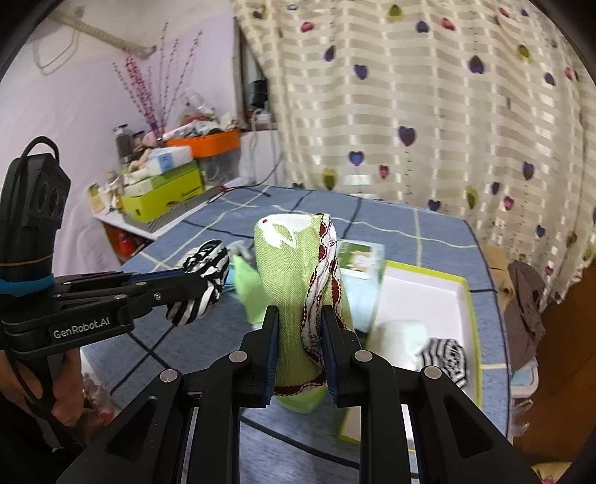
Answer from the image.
Input: If I'm looking through this camera, how far away is the green cloth near (291, 283)?
1) 7.4 centimetres 2) 33.9 centimetres 3) 12.3 centimetres 4) 20.4 centimetres
Output: 3) 12.3 centimetres
Input: Which has the larger depth value, the white box near (428, 298) or the surface at (371, 327)?
1) the surface at (371, 327) 2) the white box near (428, 298)
Output: 2) the white box near (428, 298)
Input: How far apart are the white box near (428, 298) and the surface at (371, 327) in real space, point to point?
1) 31.5 centimetres 2) 14.4 centimetres 3) 149.2 centimetres 4) 68.5 centimetres
Output: 2) 14.4 centimetres
Input: The surface at (269, 229) is how far from the camera?
1) 14.2 centimetres 2) 2.7 centimetres 3) 8.2 centimetres 4) 4.7 centimetres
Output: 1) 14.2 centimetres
Input: Estimate the distance from the camera to the surface at (273, 444).
1) 12.6 centimetres 2) 17.6 centimetres
Output: 2) 17.6 centimetres
